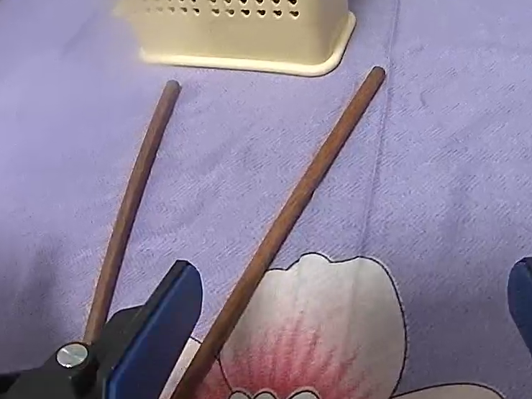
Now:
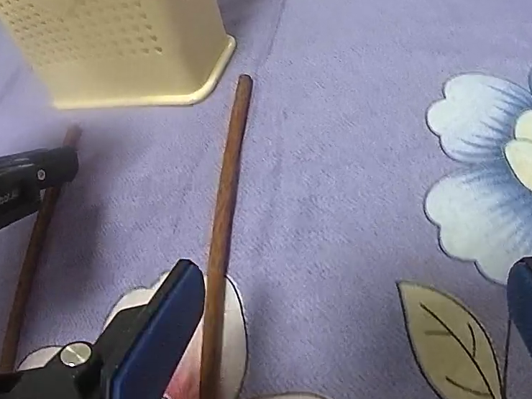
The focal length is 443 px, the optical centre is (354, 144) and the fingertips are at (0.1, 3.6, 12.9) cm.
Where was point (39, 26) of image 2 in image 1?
out of view
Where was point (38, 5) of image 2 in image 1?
out of view
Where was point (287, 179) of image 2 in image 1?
[435, 167]
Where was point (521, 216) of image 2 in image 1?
out of view
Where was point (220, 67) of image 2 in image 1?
[343, 42]
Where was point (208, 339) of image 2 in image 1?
[362, 328]
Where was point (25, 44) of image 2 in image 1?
out of view
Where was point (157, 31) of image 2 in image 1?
out of view
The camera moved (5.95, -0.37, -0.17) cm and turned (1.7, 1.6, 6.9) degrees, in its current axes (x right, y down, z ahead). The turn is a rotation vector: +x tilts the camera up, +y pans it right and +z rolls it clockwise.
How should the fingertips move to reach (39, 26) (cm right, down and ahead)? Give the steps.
Same point in image 1: out of view, so can't triangulate
Estimated depth ≈ 20.2 cm
Right of the camera ≈ -18.2 cm
Down from the camera ≈ -6.8 cm
From the fingertips = (right, down, depth) - fingertips = (-18.2, -6.8, 20.2) - (0.1, 3.6, 12.9) = (-18.3, -10.4, 7.3) cm
If I closed now, would that point be between the fingertips? no
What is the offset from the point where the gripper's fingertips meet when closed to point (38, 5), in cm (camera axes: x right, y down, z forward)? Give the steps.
Same point in image 1: out of view, so can't triangulate
Estimated depth ≈ 18.8 cm
Right of the camera ≈ -17.3 cm
Down from the camera ≈ -7.6 cm
From the fingertips = (right, down, depth) - fingertips = (-17.3, -7.6, 18.8) - (0.1, 3.6, 12.9) = (-17.4, -11.2, 5.9) cm
If I closed now, would that point be between the fingertips? no
